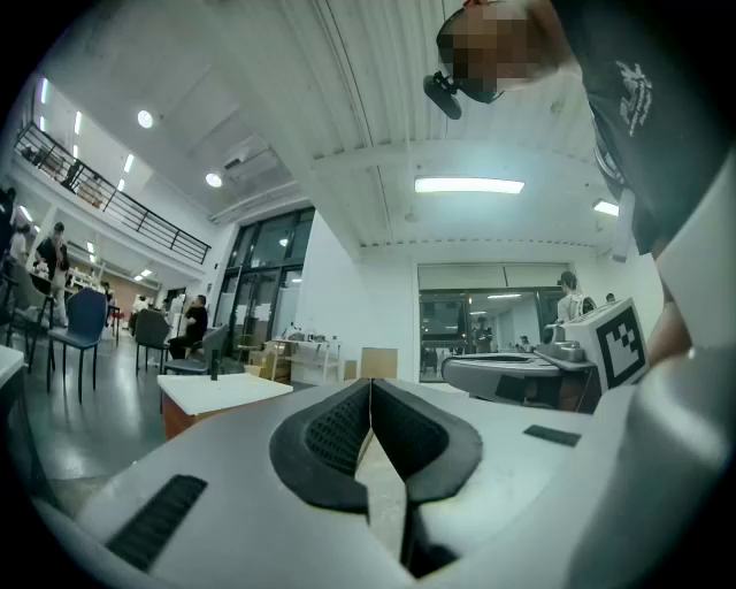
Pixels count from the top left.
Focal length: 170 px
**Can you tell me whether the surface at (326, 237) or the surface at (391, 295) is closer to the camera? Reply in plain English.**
In the depth comparison of the surface at (326, 237) and the surface at (391, 295), the closer one is the surface at (391, 295).

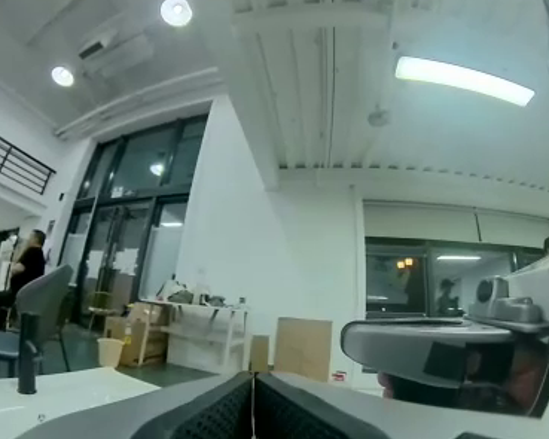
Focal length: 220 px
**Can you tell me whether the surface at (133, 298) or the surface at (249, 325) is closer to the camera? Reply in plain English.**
In the depth comparison of the surface at (133, 298) and the surface at (249, 325), the closer one is the surface at (249, 325).

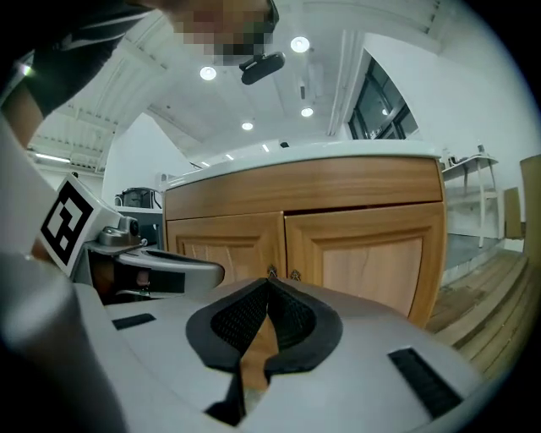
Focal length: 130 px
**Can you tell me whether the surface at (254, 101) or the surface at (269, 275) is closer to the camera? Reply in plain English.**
In the depth comparison of the surface at (254, 101) and the surface at (269, 275), the closer one is the surface at (269, 275).

